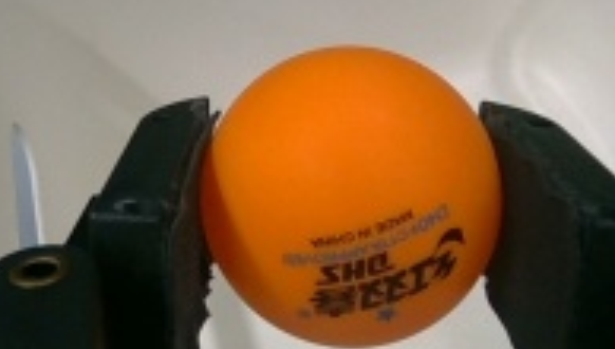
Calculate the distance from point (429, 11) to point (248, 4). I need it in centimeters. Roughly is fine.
9
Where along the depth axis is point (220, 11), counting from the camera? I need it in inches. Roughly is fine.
11
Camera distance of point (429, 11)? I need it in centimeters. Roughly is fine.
31
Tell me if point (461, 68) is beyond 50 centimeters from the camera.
No
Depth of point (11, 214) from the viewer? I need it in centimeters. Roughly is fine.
19
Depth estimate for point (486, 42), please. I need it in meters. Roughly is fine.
0.34
